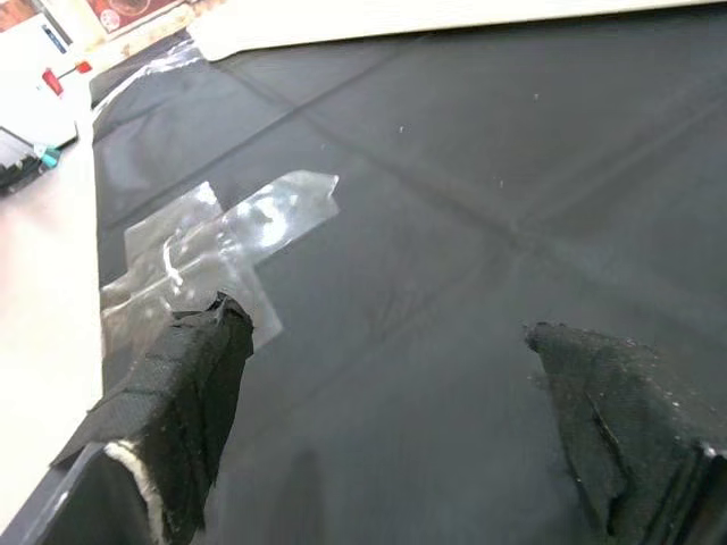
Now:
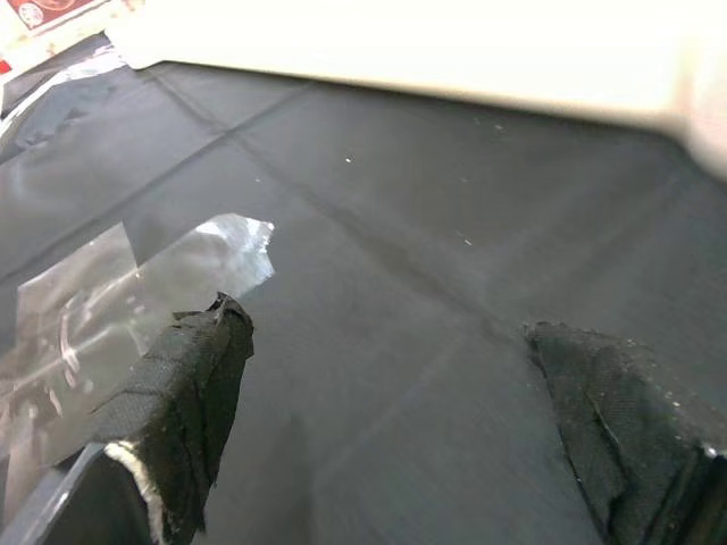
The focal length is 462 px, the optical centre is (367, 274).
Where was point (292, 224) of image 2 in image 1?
[355, 175]
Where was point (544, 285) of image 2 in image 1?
[561, 211]
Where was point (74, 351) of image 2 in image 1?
[177, 271]
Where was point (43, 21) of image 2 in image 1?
[120, 25]
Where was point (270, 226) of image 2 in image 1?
[336, 178]
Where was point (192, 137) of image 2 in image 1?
[264, 115]
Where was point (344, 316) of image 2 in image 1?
[398, 238]
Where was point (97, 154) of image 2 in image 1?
[180, 131]
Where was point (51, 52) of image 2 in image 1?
[126, 54]
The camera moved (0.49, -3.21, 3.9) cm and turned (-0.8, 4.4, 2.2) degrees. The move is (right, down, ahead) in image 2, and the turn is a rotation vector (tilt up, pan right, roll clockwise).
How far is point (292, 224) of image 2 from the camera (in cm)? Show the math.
In image 1: (355, 175)
Lens distortion: small
Corrected for the turn = (355, 175) rotated by (0.8, -4.4, -2.2) degrees = (315, 169)
Shift in y = 169 - 224 = -55 px
Pixels from centre = 169 - 274 = -105 px
Depth = (focal length * move down - pixels from centre * move ahead) / shift = (462 * (-3.21) - (-105) * 3.9) / (-55) = (-1483.02 - (-409.5)) / (-55) = -1073.52 / (-55) = 19.5 cm
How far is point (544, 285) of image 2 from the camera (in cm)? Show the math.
In image 1: (561, 211)
Lens distortion: small
Corrected for the turn = (561, 211) rotated by (0.8, -4.4, -2.2) degrees = (518, 200)
Shift in y = 200 - 285 = -85 px
Pixels from centre = 200 - 274 = -74 px
Depth = (focal length * move down - pixels from centre * move ahead) / shift = (462 * (-3.21) - (-74) * 3.9) / (-85) = (-1483.02 - (-288.6)) / (-85) = -1194.42 / (-85) = 14.1 cm
